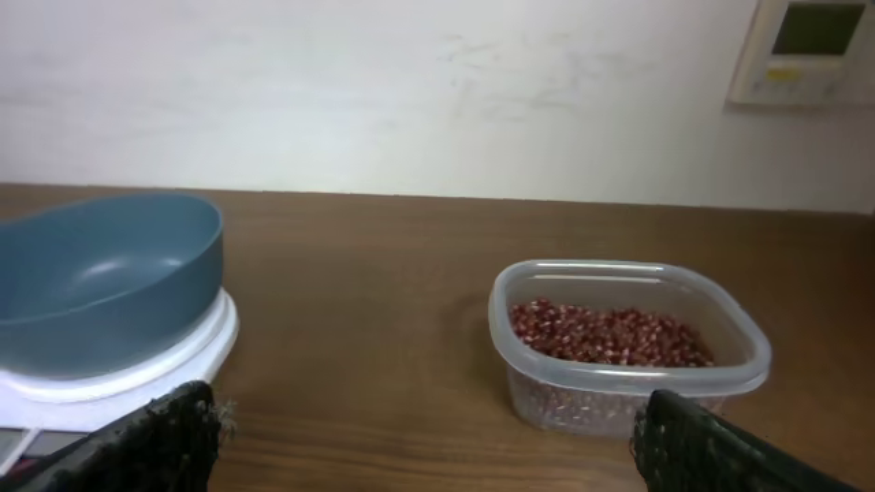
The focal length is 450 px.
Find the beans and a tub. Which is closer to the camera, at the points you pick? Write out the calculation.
Beans: pixel (610, 335), depth ≈ 31.1 cm
Tub: pixel (629, 397), depth ≈ 24.4 cm
Compare the depths: 24.4 < 31.1
Closer to the camera: tub
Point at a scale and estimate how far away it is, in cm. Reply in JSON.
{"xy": [179, 358], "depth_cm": 29.9}
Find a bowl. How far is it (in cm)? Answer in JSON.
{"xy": [111, 279], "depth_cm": 36.2}
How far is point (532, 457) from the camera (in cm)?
27.5
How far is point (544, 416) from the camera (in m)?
0.280
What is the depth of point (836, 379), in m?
0.335
